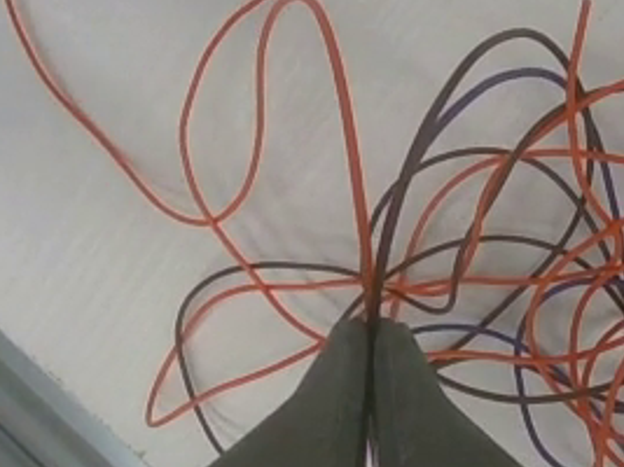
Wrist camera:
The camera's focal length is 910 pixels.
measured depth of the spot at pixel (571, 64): 259 millimetres
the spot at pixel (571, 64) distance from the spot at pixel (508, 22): 22 millimetres
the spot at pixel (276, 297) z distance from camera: 283 millimetres
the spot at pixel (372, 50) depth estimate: 274 millimetres
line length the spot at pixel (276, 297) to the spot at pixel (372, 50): 81 millimetres
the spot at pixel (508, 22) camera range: 264 millimetres
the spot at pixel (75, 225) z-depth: 302 millimetres
